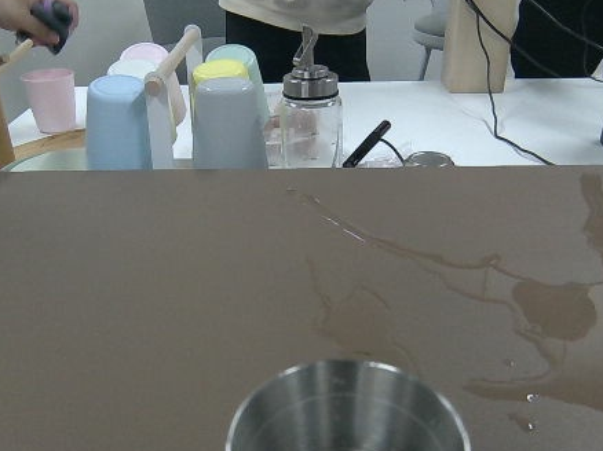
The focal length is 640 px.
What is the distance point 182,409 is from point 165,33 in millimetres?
1954

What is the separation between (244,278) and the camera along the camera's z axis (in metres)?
0.396

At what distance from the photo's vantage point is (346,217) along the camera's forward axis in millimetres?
471

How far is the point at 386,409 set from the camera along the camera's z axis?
8.05 inches

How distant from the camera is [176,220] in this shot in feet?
1.535

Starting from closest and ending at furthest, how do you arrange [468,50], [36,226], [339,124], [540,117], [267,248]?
[267,248], [36,226], [339,124], [540,117], [468,50]

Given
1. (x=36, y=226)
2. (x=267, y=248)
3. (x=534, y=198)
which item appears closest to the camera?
(x=267, y=248)

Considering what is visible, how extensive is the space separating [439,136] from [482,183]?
0.426 m

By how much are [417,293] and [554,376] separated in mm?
93

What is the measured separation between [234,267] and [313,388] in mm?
207

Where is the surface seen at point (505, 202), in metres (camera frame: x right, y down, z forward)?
(0.155, -0.017, 0.490)

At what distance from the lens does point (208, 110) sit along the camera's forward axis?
0.577 m

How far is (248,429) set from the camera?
192mm

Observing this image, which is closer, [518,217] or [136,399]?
[136,399]

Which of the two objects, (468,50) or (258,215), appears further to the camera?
(468,50)

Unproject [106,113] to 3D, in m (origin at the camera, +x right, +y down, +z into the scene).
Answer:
(-0.174, -0.100, 0.574)

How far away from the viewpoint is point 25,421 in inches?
11.27

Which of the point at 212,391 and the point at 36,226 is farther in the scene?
the point at 36,226

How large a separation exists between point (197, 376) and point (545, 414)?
0.541ft

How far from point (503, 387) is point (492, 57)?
2.951ft

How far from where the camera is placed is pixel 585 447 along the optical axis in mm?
273

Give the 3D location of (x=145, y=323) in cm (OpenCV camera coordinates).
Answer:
(-8.7, 5.5, 35.3)

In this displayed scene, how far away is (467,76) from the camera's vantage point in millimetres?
1120
